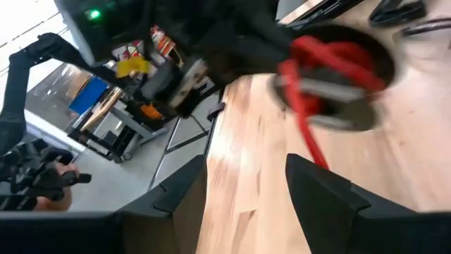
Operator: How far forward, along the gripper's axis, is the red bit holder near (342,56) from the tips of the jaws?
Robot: About 30 millimetres.
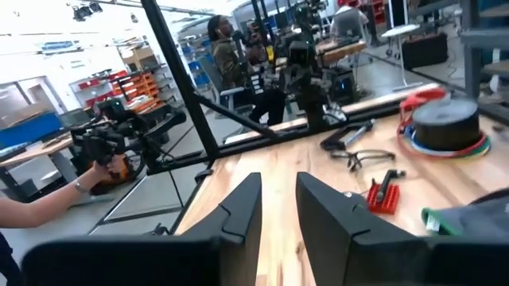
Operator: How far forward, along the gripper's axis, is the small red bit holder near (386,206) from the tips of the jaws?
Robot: About 261 millimetres.
